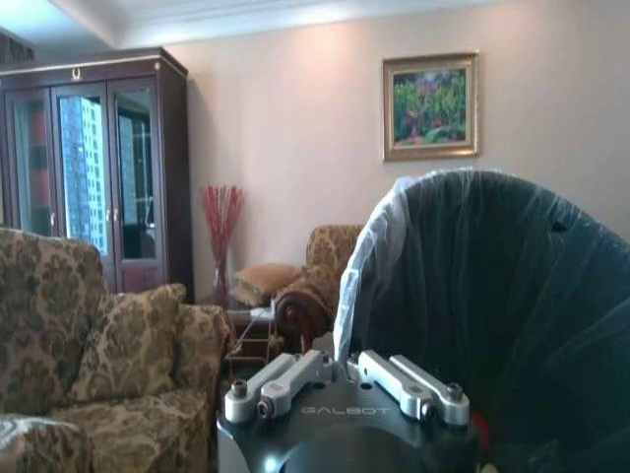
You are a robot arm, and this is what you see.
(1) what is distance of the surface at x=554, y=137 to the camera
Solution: 8.4 feet
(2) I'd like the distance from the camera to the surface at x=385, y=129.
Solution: 8.9 feet
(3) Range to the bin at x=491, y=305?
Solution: 0.8 feet
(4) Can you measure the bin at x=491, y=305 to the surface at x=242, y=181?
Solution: 9.2 feet
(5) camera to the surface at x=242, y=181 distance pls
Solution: 9.6 feet
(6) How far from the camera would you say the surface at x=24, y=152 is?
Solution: 9.2 feet
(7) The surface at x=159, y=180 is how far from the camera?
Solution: 8.4 feet
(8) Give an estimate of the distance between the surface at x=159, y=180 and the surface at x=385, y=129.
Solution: 6.2 feet
